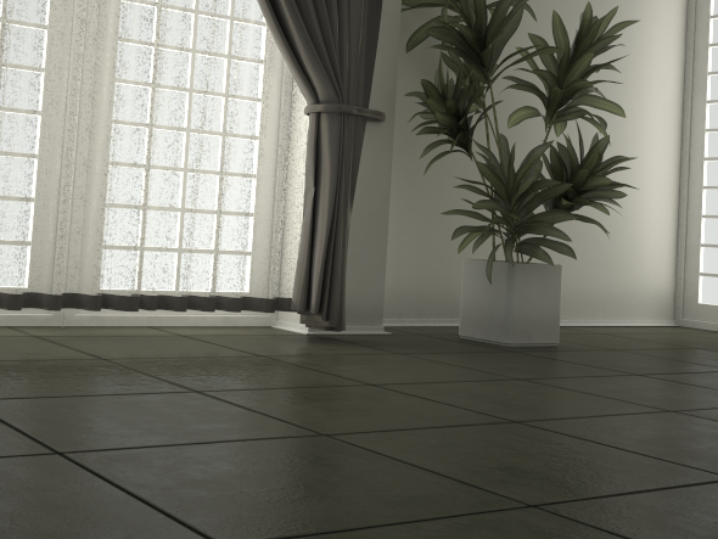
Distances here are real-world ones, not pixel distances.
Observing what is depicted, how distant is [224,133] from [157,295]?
0.68 m

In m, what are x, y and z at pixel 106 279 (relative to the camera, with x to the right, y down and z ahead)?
(-0.95, 0.04, 4.01)

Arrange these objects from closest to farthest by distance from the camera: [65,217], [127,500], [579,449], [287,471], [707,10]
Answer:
[127,500], [287,471], [579,449], [65,217], [707,10]

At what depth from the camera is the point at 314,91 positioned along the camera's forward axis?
4.24 metres

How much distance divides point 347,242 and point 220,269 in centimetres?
55

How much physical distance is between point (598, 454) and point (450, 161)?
3146 mm

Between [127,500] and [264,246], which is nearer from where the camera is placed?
[127,500]

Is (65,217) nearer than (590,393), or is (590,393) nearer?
(590,393)

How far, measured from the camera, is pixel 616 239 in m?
6.22

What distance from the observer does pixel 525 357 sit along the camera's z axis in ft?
14.1

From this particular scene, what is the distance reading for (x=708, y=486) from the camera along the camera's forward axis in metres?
2.19

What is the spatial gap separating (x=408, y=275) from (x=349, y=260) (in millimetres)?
662

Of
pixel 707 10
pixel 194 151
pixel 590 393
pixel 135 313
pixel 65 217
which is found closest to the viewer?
pixel 590 393

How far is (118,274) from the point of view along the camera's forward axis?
3979 mm

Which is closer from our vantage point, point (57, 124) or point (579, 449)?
point (579, 449)

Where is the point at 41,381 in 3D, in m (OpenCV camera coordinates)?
(-0.84, 0.30, 2.85)

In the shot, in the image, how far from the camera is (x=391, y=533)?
1.68 m

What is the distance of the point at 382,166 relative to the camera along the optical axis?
4786 mm

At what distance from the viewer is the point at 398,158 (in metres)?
5.22

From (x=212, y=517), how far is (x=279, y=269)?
2.81m

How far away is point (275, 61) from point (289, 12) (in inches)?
12.9

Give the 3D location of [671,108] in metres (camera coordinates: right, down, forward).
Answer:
(1.86, -0.96, 6.45)

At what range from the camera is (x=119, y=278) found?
398 centimetres
